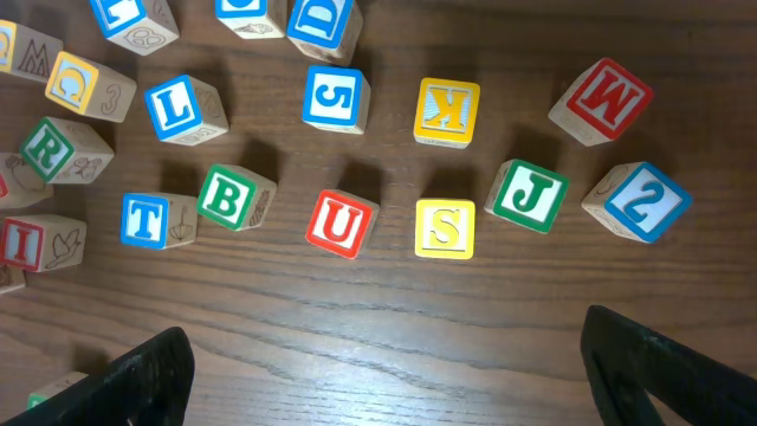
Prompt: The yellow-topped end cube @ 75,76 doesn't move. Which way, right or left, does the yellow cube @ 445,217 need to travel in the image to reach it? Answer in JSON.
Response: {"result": "left"}

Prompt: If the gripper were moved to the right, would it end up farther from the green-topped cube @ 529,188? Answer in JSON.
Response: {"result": false}

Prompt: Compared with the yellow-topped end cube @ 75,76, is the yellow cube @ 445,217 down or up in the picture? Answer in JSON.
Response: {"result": "down"}

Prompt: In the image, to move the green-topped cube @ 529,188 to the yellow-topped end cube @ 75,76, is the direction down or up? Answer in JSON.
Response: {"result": "up"}

